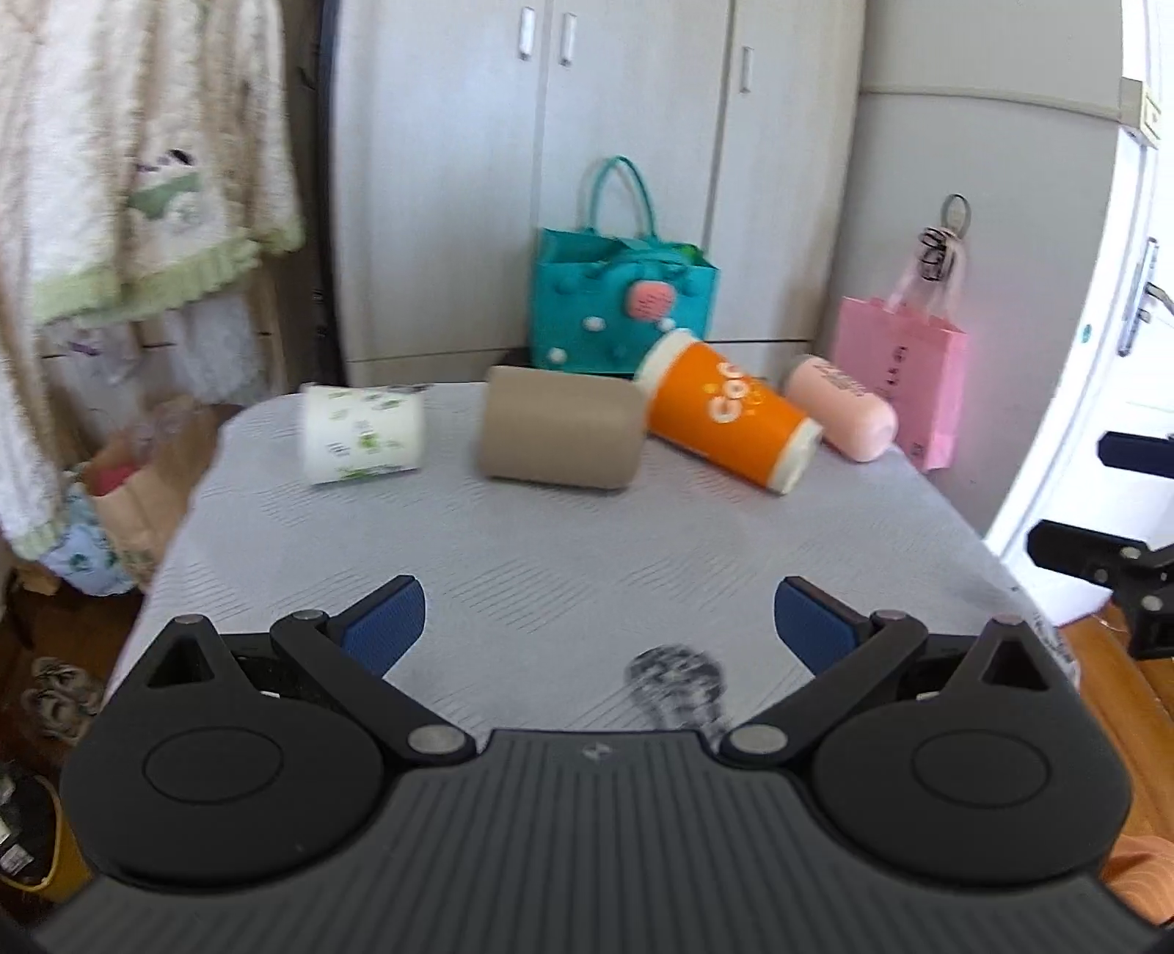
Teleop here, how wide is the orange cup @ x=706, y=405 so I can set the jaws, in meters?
Approximately 0.071 m.

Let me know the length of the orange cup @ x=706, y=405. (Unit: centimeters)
Approximately 14.5 cm.

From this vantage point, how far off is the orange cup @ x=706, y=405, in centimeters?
Approximately 39.4 cm.

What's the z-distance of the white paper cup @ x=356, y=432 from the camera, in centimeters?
Approximately 33.2 cm.

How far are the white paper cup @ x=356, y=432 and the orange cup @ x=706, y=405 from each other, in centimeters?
Approximately 24.5 cm.

